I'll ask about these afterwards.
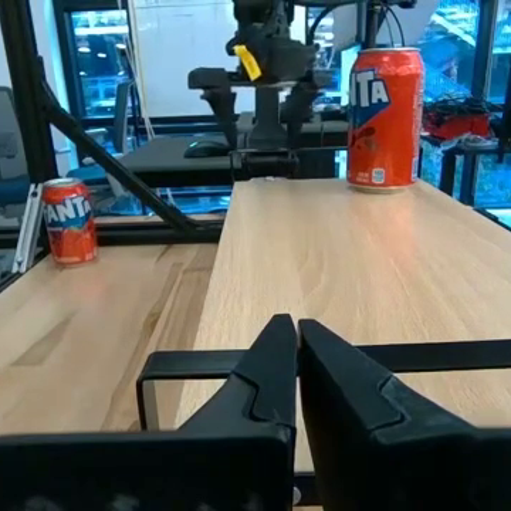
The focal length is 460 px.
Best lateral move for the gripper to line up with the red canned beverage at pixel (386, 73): right.
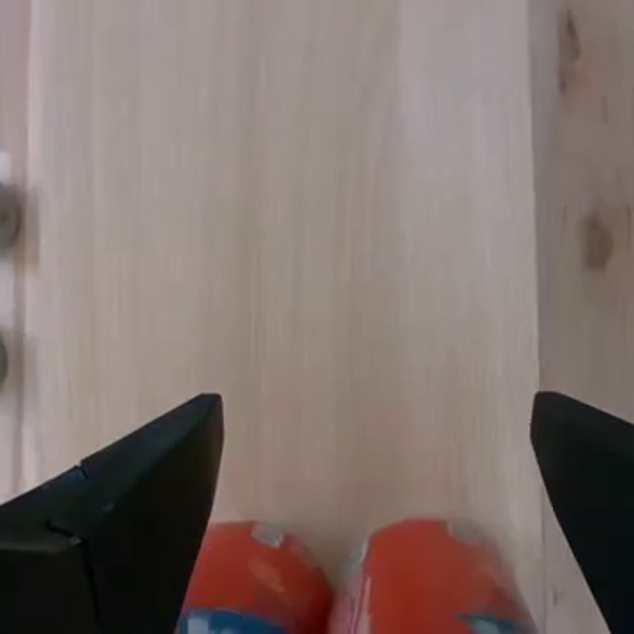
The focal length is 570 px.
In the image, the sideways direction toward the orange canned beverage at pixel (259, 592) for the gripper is left.
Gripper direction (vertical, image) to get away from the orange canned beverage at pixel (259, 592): up.
